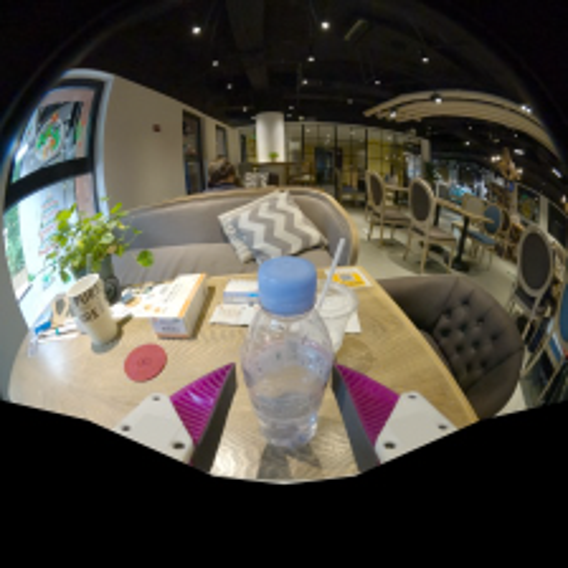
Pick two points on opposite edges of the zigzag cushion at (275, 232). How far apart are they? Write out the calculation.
Real size ≈ 35.8 cm
Edges: (248, 246), (305, 218)
Apparent size = √((305 − 248)² + (246 − 218)²) = 64 px
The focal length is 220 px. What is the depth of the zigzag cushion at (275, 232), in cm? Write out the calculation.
Depth = focal length × real size ÷ apparent size = 220 × 35.8 ÷ 64 = 123.1 cm
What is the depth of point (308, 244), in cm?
119.5
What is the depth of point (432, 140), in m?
4.381
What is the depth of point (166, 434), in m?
0.062
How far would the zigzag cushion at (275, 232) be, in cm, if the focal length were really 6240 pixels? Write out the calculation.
Depth = focal length × real size ÷ apparent size = 6240 × 35.8 ÷ 64 = 3490.5 cm
